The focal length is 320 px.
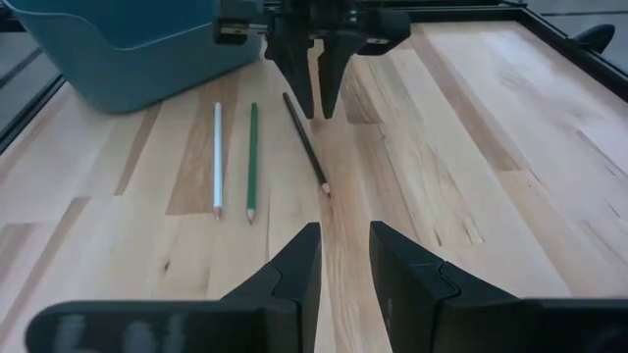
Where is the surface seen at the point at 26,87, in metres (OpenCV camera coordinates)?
(-0.374, -0.118, 0.409)

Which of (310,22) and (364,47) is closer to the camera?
(310,22)

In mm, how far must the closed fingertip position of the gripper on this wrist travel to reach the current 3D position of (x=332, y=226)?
162

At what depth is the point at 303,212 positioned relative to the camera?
0.280 meters

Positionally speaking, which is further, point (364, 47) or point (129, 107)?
point (129, 107)

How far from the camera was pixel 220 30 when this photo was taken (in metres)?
0.265

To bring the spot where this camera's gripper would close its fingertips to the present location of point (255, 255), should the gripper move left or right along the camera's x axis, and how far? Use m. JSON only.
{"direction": "left", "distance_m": 0.057}

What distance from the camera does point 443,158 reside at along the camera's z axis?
32.9 centimetres

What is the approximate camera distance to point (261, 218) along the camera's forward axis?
0.899 feet

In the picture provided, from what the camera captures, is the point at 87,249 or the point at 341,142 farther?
the point at 341,142

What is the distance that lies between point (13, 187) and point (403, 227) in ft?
1.175

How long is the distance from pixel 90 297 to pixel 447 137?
35.7 cm

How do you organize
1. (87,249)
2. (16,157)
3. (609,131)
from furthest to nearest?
(609,131)
(16,157)
(87,249)

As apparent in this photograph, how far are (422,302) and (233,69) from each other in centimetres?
44.4

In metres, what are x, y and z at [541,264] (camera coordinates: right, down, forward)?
(0.177, 0.067, 0.247)

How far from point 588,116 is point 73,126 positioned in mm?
607

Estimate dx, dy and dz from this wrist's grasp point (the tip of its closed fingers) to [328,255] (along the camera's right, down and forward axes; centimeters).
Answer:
(0.0, 4.2, 14.2)

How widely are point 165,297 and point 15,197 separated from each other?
18.8cm

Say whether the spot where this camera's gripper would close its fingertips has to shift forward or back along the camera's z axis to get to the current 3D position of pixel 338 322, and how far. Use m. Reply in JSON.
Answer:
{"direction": "forward", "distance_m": 0.106}

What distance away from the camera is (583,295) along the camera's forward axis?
230 millimetres

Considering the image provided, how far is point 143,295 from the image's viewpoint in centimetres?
22.6

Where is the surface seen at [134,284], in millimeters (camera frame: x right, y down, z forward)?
(-132, 78, 232)

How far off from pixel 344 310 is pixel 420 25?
53.2 centimetres

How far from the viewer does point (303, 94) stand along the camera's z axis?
11.51 inches

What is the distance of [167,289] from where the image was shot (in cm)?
23.0

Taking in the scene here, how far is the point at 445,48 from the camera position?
19.99 inches

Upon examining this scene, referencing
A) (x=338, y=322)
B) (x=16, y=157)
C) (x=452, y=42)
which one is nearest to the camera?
(x=338, y=322)
